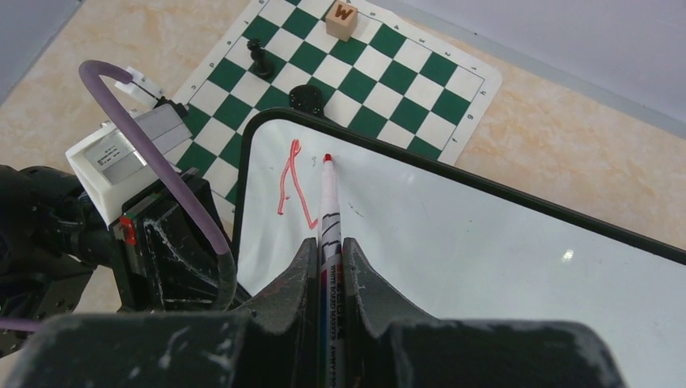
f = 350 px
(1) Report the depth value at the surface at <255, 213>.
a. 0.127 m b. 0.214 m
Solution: b. 0.214 m
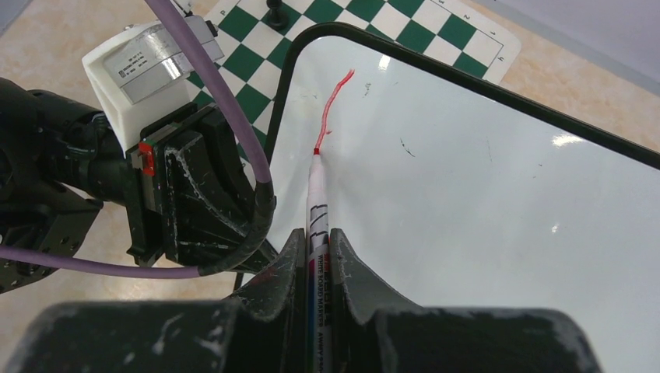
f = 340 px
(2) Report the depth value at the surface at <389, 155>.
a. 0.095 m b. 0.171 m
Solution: b. 0.171 m
